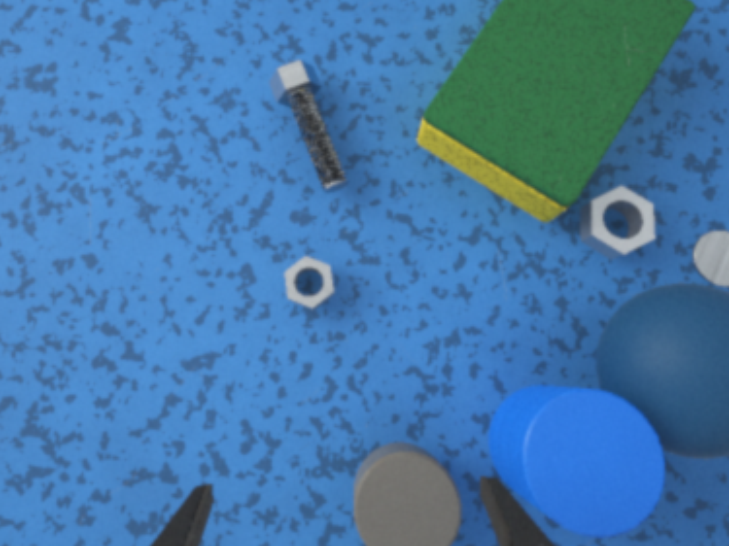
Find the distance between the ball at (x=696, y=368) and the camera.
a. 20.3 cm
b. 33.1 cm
a
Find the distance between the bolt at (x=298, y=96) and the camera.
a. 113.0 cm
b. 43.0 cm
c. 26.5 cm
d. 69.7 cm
c
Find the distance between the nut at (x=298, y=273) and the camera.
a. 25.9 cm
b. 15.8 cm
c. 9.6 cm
a
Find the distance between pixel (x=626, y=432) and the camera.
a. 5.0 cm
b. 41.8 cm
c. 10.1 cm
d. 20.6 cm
d
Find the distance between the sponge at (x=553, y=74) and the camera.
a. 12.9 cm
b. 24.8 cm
b
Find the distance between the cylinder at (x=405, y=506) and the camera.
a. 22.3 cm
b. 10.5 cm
a
